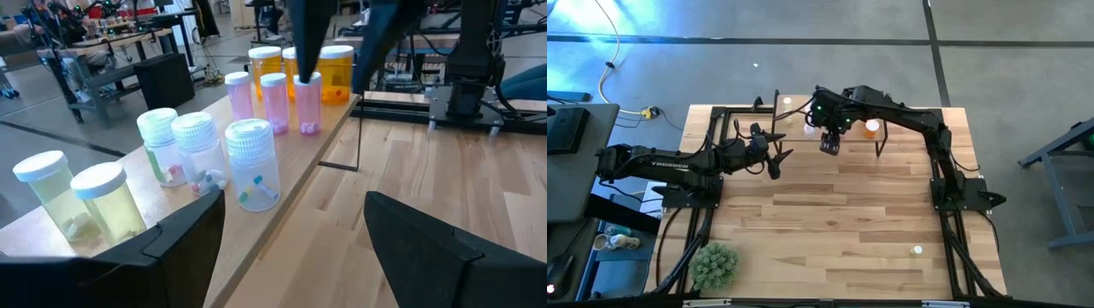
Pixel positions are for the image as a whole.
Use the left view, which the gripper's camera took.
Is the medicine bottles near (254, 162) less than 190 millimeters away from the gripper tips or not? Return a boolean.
true
